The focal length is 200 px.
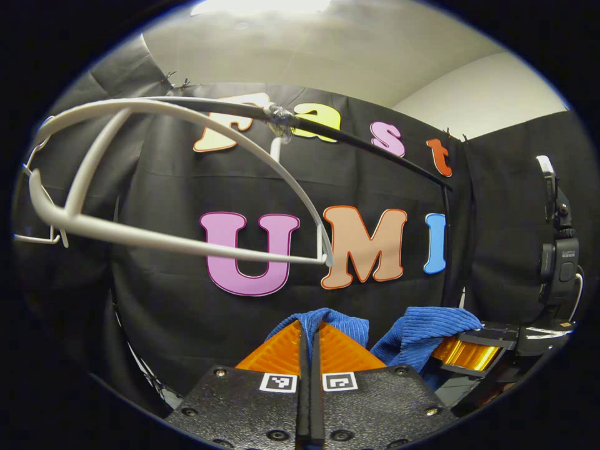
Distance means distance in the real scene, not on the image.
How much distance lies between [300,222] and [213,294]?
36.2 cm

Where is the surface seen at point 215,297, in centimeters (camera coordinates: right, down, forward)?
(-25.1, 24.1, 52.0)

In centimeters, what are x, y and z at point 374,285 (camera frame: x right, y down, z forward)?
(25.2, 23.5, 62.2)

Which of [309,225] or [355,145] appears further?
[309,225]

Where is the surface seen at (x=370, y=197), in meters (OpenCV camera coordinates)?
(0.243, -0.109, 0.650)

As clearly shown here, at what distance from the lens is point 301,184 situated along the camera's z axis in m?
0.606

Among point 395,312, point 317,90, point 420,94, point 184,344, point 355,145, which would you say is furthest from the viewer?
point 420,94

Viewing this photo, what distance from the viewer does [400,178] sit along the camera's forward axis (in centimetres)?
68.9

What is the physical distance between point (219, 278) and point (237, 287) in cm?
6.3

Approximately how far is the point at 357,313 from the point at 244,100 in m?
0.980

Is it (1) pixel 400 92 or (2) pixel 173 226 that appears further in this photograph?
(1) pixel 400 92

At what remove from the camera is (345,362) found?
0.080 metres

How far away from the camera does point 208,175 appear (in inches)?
22.26

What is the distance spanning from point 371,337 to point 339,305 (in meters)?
0.219

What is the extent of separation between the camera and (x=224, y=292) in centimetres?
52.9

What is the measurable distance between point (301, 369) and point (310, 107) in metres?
0.872

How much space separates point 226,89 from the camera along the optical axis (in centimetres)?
63.9

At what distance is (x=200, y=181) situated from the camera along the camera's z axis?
558mm

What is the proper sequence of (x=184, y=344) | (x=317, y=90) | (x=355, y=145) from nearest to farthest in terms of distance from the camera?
(x=355, y=145) < (x=184, y=344) < (x=317, y=90)

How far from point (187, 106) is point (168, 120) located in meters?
0.658

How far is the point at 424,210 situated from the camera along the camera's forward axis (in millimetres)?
706

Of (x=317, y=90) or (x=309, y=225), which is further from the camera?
(x=317, y=90)

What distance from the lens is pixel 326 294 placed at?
594mm
